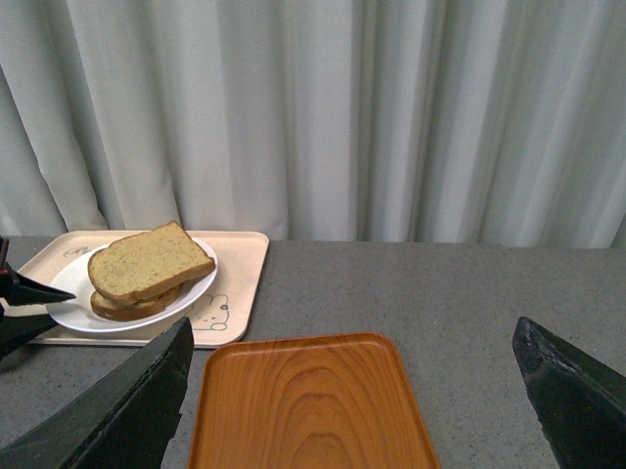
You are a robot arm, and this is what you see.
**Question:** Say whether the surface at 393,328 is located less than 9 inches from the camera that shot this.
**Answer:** no

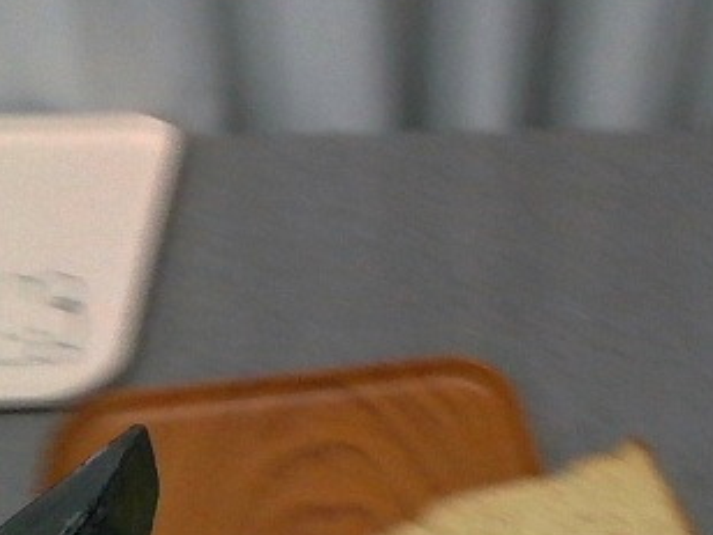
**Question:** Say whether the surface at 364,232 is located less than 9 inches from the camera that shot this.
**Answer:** no

